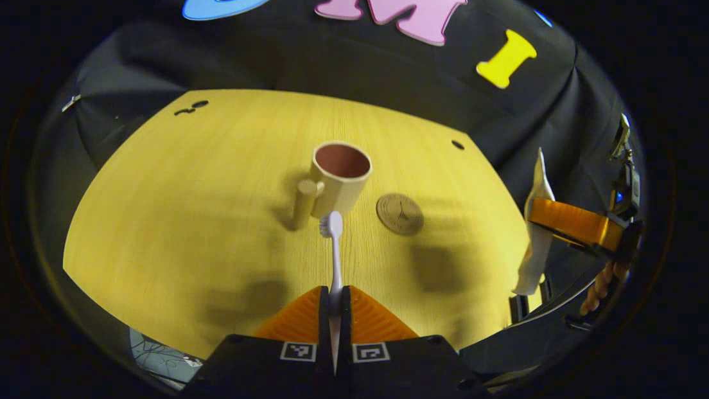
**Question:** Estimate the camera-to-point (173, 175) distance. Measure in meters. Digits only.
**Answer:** 0.259

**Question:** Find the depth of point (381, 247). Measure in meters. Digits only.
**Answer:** 0.301

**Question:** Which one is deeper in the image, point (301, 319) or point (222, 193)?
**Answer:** point (222, 193)

